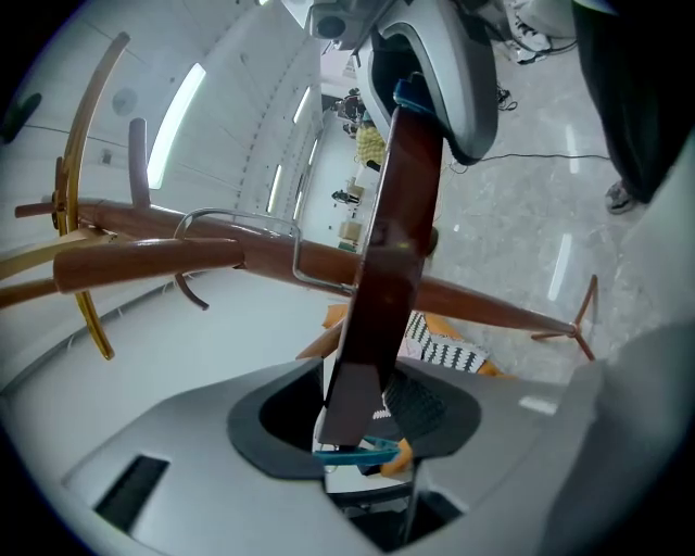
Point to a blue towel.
This image doesn't seem to have a blue towel in it.

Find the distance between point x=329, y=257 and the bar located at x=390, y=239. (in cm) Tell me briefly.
Just about 4.4 cm.

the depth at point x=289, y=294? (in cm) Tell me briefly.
Approximately 224.9 cm.

